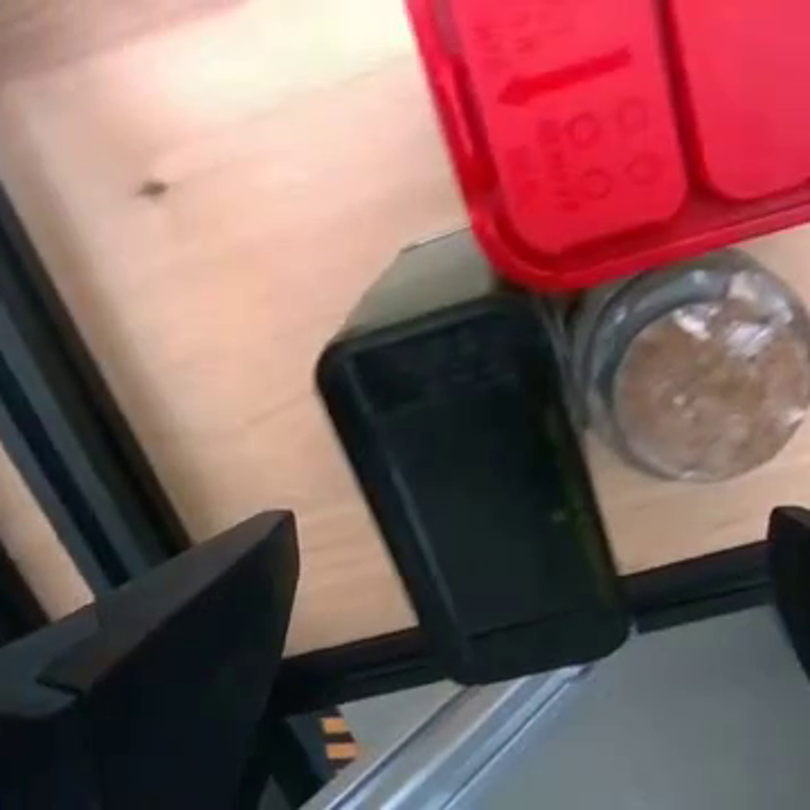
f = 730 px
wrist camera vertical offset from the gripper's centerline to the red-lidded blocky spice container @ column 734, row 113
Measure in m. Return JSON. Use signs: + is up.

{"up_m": 0.059}

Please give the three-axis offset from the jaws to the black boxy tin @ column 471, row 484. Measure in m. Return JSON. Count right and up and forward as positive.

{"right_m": -0.008, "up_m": 0.009, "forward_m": 0.000}

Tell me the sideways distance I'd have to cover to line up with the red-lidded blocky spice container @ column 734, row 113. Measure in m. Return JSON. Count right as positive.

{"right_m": 0.021}

